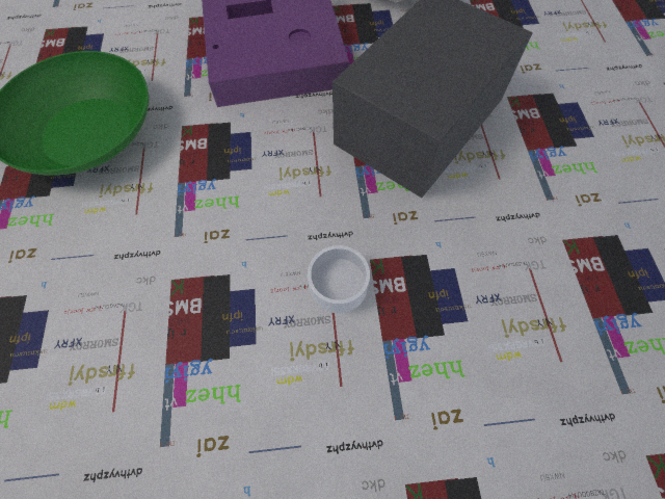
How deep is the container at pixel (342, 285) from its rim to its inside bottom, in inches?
approximately 0.7 in
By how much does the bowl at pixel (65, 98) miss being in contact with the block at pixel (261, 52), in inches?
approximately 2.0 in
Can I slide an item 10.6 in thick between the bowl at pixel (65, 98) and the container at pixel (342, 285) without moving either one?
no
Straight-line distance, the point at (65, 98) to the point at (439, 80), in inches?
approximately 13.3 in
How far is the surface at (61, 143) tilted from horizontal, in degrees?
approximately 0 deg
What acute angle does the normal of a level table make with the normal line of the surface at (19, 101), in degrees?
approximately 51 deg
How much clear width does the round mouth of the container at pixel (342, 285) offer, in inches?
approximately 1.5 in
